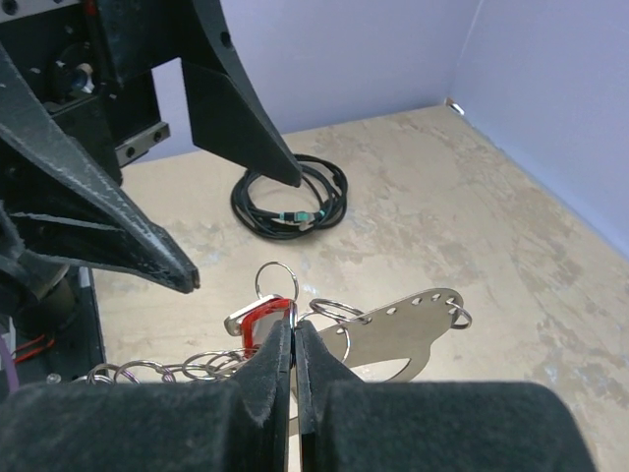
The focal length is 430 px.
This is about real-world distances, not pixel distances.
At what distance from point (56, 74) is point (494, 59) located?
0.803 m

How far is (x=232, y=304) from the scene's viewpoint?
0.516 metres

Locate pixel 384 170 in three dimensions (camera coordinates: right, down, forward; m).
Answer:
(0.117, -0.110, 0.723)

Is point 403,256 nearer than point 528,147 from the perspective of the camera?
Yes

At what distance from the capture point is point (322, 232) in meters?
0.612

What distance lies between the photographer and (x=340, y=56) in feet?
2.447

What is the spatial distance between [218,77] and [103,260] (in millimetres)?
102

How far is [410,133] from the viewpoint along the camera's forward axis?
2.647ft

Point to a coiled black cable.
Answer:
(292, 202)

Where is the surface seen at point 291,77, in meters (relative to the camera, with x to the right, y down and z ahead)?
(-0.040, -0.271, 0.731)

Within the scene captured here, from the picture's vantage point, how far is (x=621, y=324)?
1.816 feet

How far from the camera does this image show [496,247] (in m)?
0.626

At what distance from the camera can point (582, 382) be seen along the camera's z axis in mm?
492

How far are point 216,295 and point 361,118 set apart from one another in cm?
50.7

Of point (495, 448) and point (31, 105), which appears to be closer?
point (495, 448)

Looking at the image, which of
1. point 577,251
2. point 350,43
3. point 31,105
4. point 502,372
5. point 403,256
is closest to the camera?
point 31,105

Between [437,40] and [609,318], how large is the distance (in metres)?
0.563

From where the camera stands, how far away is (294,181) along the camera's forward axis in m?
0.220
